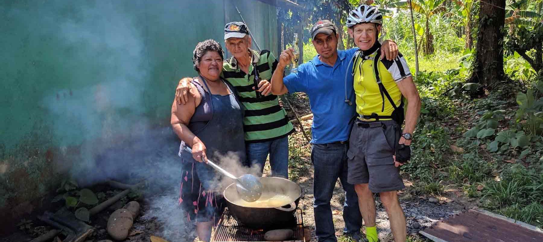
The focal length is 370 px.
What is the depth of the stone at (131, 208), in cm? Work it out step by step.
Edge pixels: (127, 203), (139, 214)
Real size ≈ 20.2 cm
Size in pixels = √((139 − 127)² + (214 − 203)²) = 16 px
Distance from the camera = focal length × real size ÷ size in pixels = 370 × 20.2 ÷ 16 = 467.1 cm
